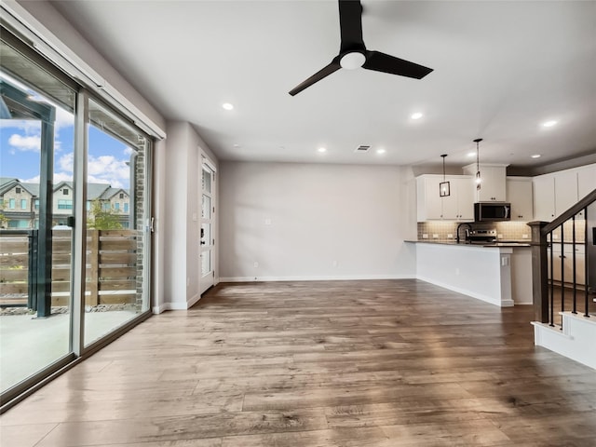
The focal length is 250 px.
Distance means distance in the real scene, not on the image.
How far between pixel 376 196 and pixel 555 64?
370cm

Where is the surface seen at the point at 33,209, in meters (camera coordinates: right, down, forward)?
(-1.90, -0.10, 1.78)

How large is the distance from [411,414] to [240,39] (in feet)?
9.52

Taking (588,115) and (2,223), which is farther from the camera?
(588,115)

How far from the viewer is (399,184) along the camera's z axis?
5.91 metres

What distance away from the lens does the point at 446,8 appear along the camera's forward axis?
67.7 inches

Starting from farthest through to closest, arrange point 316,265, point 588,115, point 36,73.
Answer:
point 316,265, point 588,115, point 36,73

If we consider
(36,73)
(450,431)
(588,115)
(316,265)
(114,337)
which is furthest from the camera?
(316,265)

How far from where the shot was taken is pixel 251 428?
1.38 m

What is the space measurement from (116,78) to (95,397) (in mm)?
2709

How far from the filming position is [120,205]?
2809mm

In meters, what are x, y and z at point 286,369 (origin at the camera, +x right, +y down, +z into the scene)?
(-0.09, 1.16, 1.97)

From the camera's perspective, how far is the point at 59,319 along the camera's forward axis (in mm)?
2008

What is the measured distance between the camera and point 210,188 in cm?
497

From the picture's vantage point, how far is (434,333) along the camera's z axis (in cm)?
266

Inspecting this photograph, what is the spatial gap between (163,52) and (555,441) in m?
3.72

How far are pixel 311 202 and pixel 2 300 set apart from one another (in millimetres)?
4766

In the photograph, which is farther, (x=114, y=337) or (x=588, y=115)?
(x=588, y=115)

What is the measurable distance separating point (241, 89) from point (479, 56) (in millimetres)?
2274

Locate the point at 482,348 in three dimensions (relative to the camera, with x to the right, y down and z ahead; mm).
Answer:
(1723, 1167, 2311)

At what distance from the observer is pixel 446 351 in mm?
2260

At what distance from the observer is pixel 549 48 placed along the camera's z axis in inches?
82.2
